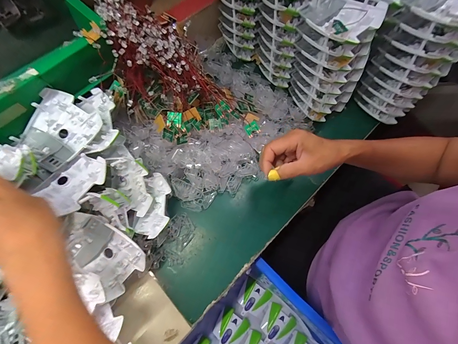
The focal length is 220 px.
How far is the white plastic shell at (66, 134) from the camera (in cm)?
33.5
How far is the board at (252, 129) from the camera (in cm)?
41.5
